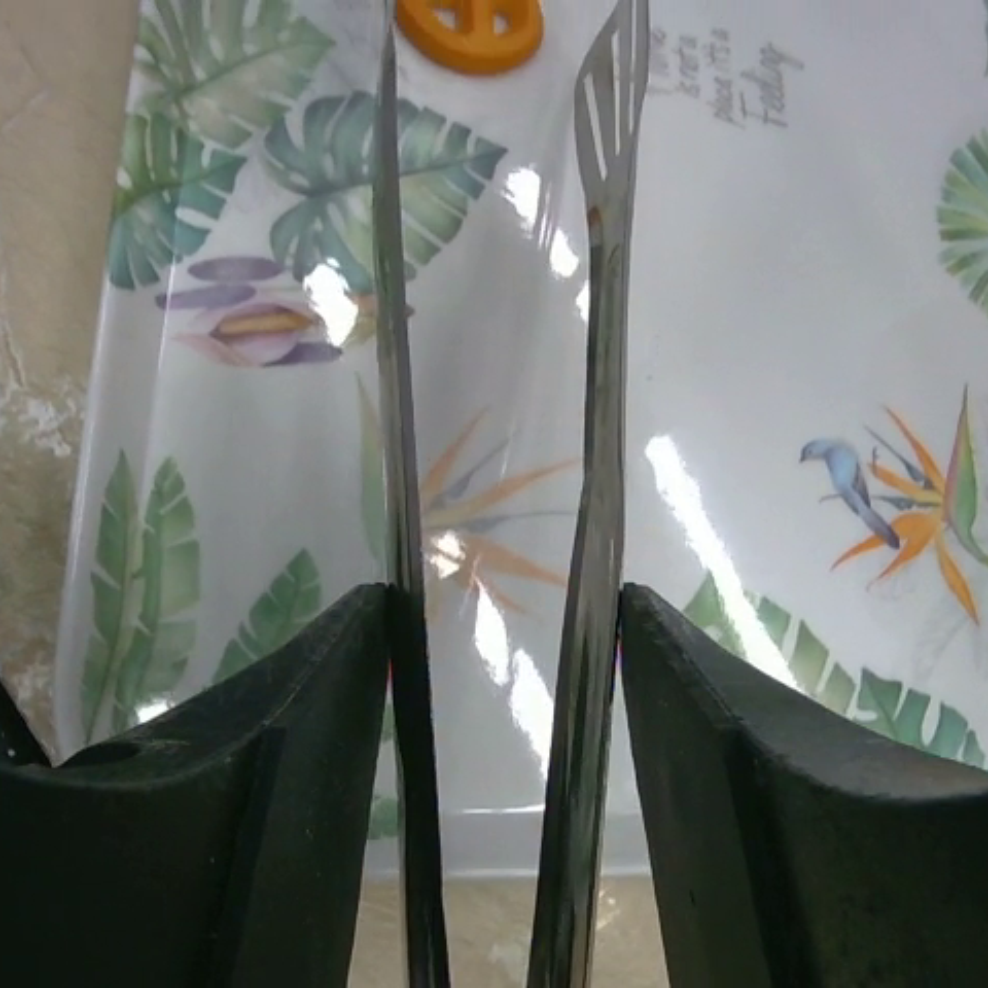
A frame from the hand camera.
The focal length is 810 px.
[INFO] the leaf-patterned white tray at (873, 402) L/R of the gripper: Right
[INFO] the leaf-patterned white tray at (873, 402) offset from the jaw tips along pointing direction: 106 millimeters
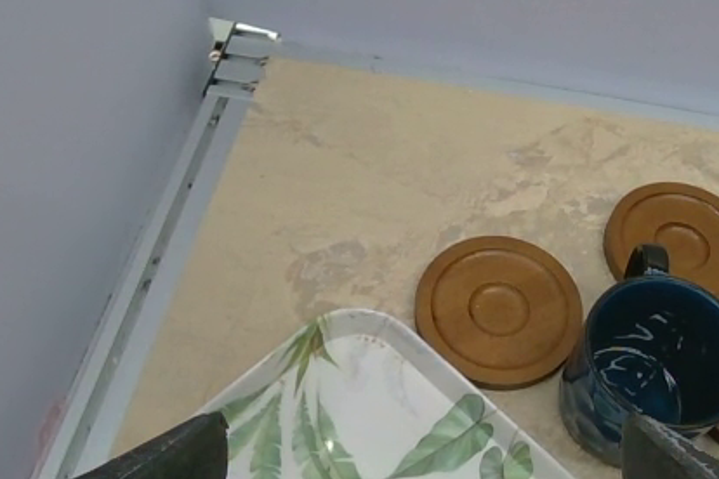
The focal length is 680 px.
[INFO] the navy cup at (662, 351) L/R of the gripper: Right
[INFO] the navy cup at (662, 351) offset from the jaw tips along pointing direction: 173 millimeters
